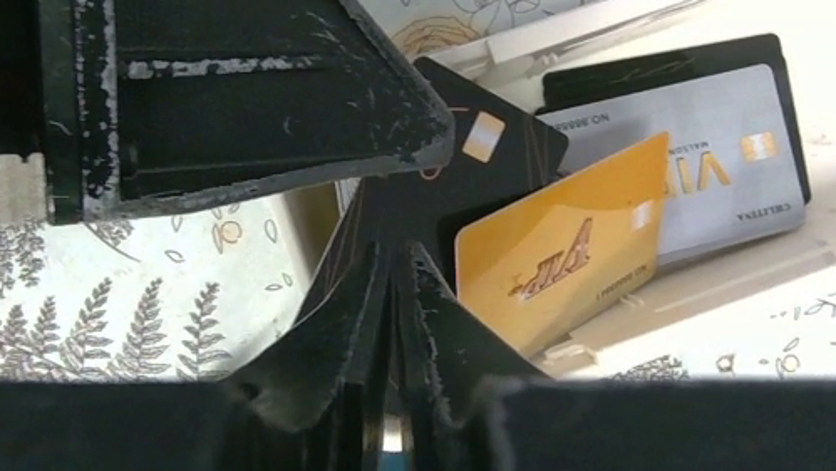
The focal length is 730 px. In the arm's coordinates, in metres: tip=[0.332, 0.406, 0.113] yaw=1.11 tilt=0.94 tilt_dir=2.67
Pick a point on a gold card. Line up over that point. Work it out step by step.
Gold card: pixel (558, 253)
Going straight down, the gripper lands at: (391, 242)
Offset right in the image: about 0.044 m
Offset up in the image: about -0.001 m
Image right, in the arm's axes = (cos(yaw), sin(yaw)) = (cos(1.11), sin(1.11)) = (0.445, 0.896)
Image up, in the arm's axes = (-sin(yaw), cos(yaw)) = (-0.896, 0.445)
Move = offset right * image right + offset up * image up = 0.044 * (0.445, 0.896) + (-0.001) * (-0.896, 0.445) = (0.020, 0.039) m
Goal = tip + move = (0.332, 0.406) + (0.020, 0.039) = (0.352, 0.445) m
Length of the move = sqrt(0.020^2 + 0.039^2) = 0.044 m
Lined up already (within 0.02 m)? 0.044 >= 0.02, so no
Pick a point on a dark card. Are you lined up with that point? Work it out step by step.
Dark card: pixel (411, 207)
Going straight down, the gripper lands at: (391, 242)
Offset right in the image: about 0.005 m
Offset up in the image: about 0.011 m
Image right, in the arm's axes = (cos(yaw), sin(yaw)) = (cos(1.11), sin(1.11)) = (0.445, 0.896)
Image up, in the arm's axes = (-sin(yaw), cos(yaw)) = (-0.896, 0.445)
Move = offset right * image right + offset up * image up = 0.005 * (0.445, 0.896) + 0.011 * (-0.896, 0.445) = (-0.008, 0.009) m
Goal = tip + move = (0.332, 0.406) + (-0.008, 0.009) = (0.324, 0.415) m
Length of the move = sqrt((-0.008)^2 + 0.009^2) = 0.012 m
Lined up (within 0.02 m)? 0.012 < 0.02, so yes
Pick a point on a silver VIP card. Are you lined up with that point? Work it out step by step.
Silver VIP card: pixel (731, 178)
Going straight down, the gripper lands at: (391, 242)
Offset right in the image: about 0.113 m
Offset up in the image: about 0.020 m
Image right, in the arm's axes = (cos(yaw), sin(yaw)) = (cos(1.11), sin(1.11)) = (0.445, 0.896)
Image up, in the arm's axes = (-sin(yaw), cos(yaw)) = (-0.896, 0.445)
Move = offset right * image right + offset up * image up = 0.113 * (0.445, 0.896) + 0.020 * (-0.896, 0.445) = (0.032, 0.110) m
Goal = tip + move = (0.332, 0.406) + (0.032, 0.110) = (0.364, 0.516) m
Length of the move = sqrt(0.032^2 + 0.110^2) = 0.115 m
Lined up (within 0.02 m)? 0.115 >= 0.02, so no
